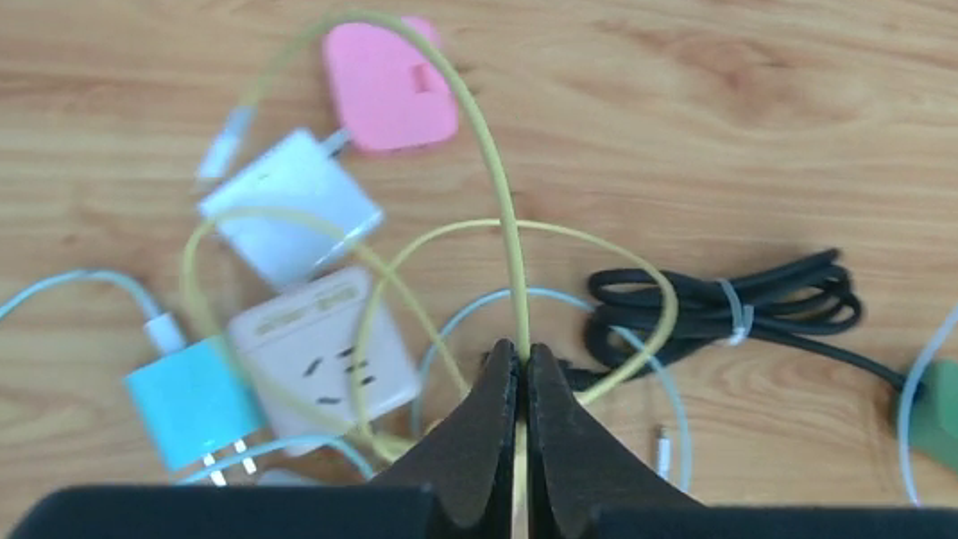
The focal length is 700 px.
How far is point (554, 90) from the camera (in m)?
0.377
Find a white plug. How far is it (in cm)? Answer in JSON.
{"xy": [294, 339], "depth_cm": 25.8}
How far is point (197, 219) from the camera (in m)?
0.308
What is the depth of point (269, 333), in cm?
25.6
